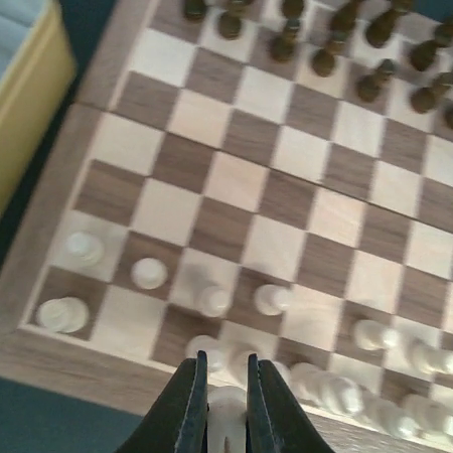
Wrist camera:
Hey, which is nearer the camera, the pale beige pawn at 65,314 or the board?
The pale beige pawn is closer.

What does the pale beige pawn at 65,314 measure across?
I'd estimate 1.4 cm.

